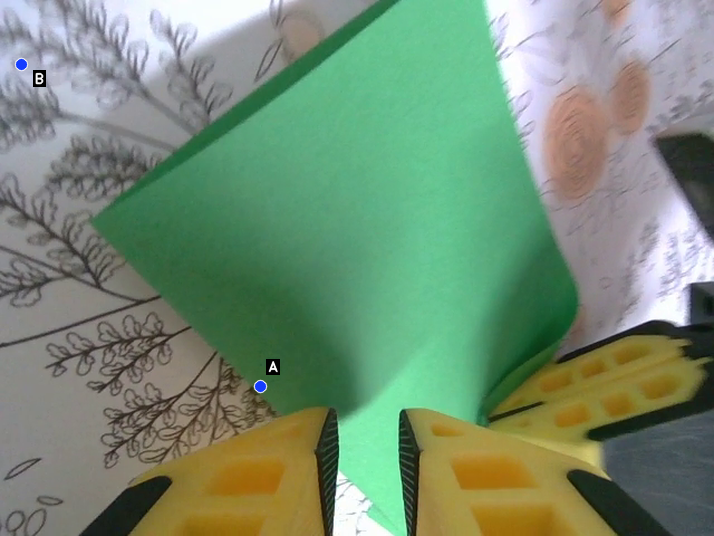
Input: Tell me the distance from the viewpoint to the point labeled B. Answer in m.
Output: 0.064 metres
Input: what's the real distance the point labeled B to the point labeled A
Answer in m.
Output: 0.066 metres
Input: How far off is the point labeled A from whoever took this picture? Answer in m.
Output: 0.087 metres
